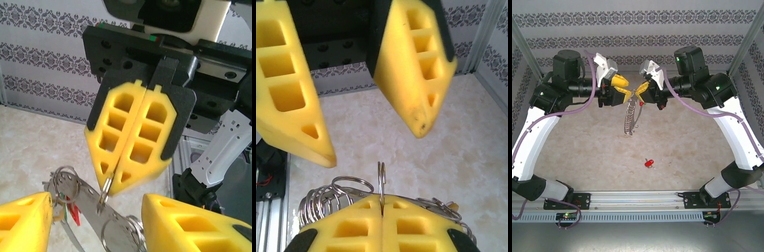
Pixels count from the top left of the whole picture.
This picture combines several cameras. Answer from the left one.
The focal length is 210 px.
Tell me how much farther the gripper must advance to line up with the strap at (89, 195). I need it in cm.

Looks like 2.5 cm.

